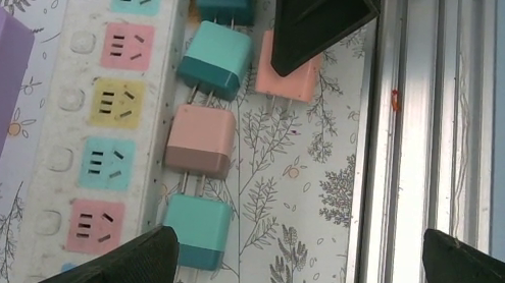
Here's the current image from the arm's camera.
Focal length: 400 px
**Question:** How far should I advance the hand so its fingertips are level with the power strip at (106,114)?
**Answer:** The power strip at (106,114): 0.126 m.

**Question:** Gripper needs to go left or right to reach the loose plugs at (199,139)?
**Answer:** Confirmed: left.

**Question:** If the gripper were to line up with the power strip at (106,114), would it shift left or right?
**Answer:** Should be left.

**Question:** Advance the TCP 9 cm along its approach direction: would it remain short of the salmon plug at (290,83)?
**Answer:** yes

